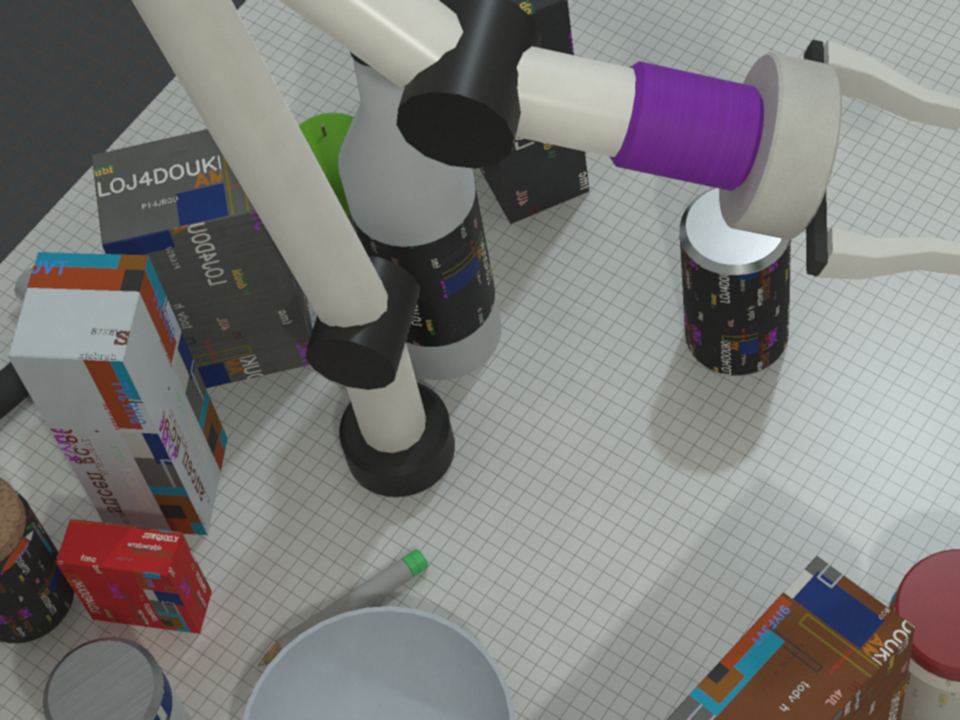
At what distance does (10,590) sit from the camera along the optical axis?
3.953 ft

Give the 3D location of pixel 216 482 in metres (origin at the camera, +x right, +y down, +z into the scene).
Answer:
(-0.166, 0.077, 1.304)

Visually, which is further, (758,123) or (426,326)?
(426,326)

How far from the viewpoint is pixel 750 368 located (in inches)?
51.06

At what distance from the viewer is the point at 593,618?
1231 millimetres

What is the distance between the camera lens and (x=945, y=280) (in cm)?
132.9

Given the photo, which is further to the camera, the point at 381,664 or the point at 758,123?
the point at 381,664

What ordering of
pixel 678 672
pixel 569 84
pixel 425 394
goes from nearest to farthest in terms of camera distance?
pixel 569 84, pixel 678 672, pixel 425 394

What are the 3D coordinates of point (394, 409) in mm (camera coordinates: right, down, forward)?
(-51, 29, 1226)

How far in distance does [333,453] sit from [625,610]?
216 millimetres

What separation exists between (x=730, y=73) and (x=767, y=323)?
0.251 metres

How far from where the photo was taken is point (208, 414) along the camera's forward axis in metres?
1.281

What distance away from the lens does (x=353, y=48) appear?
2.932ft

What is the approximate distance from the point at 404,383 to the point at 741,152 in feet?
1.181

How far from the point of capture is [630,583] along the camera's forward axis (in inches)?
48.83

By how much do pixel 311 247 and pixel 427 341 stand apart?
0.216 m

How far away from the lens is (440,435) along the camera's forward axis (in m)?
1.270
